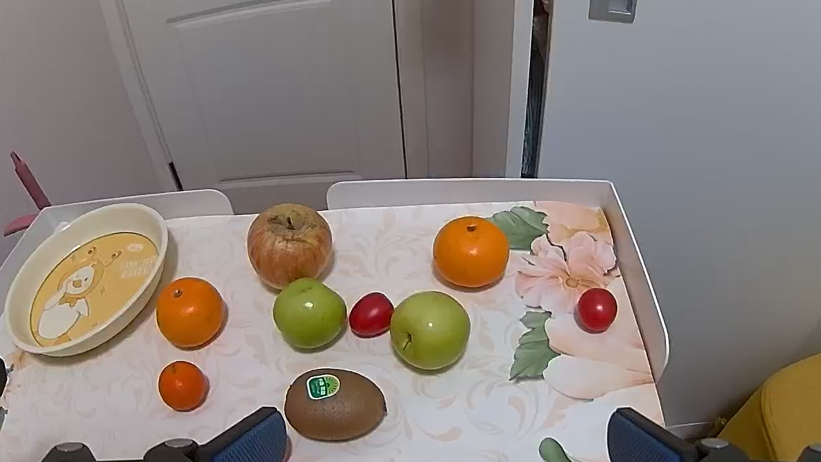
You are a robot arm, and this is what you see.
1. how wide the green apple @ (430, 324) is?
approximately 2.1 inches
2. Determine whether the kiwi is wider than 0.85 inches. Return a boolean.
true
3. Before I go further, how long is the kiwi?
approximately 2.6 inches
